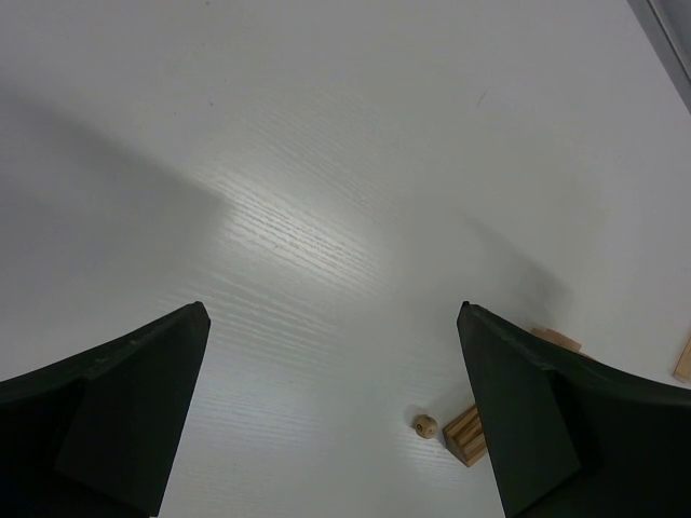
What distance is the point at (272, 113) from the camera at (inches)? Roughly is fine.
approx. 10 in
the depth at the point at (23, 267) (inches)? Roughly is fine.
approx. 8 in
Could you estimate how far the point at (270, 502) is from the camera (inches)? Roughly is fine.
approx. 13 in
how much deeper in the frame is the point at (528, 52) than the point at (209, 146)
[inches] Roughly is fine.
approx. 4 in
